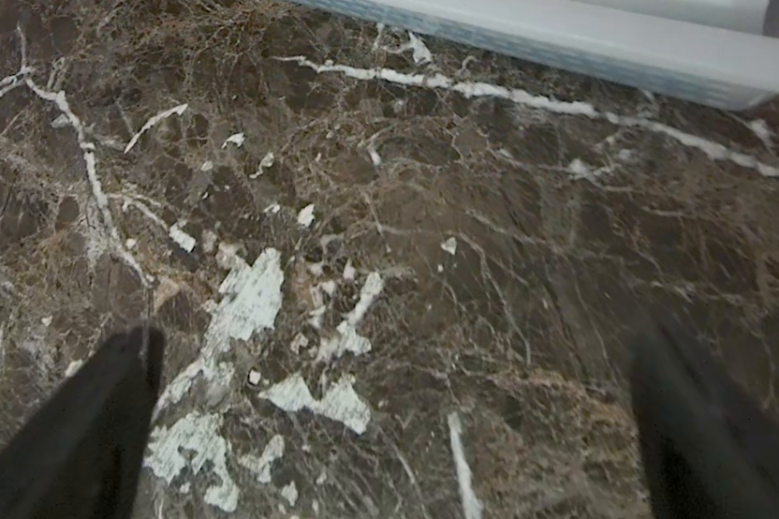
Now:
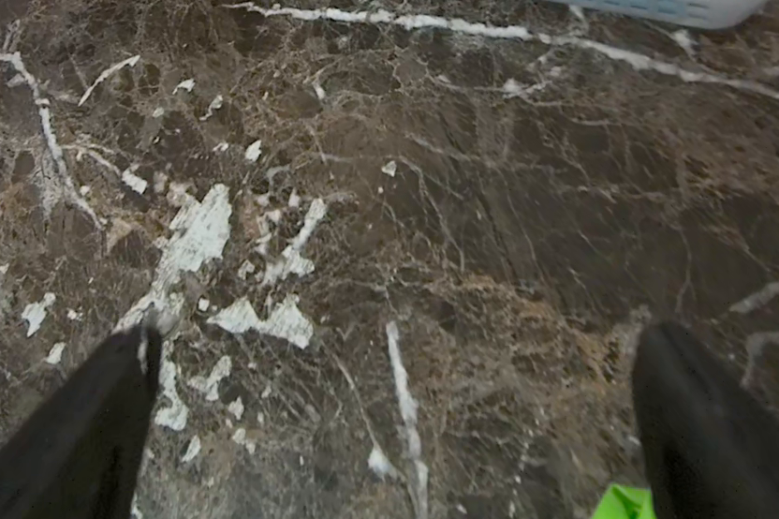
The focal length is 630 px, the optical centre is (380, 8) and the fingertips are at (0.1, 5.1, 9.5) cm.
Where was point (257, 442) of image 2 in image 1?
out of view
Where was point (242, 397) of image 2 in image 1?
[295, 482]
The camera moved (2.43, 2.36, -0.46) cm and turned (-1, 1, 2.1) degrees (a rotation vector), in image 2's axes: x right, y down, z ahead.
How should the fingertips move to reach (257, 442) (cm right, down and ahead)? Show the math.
Match in image 1: out of view, so can't triangulate
Estimated depth ≈ 24.2 cm
Right of the camera ≈ -4.7 cm
Down from the camera ≈ 15.5 cm
From the fingertips = (right, down, depth) - fingertips = (-4.7, 15.5, 24.2) - (0.1, 5.1, 9.5) = (-4.8, 10.4, 14.7) cm
Would closing now pinch that exact spot? no
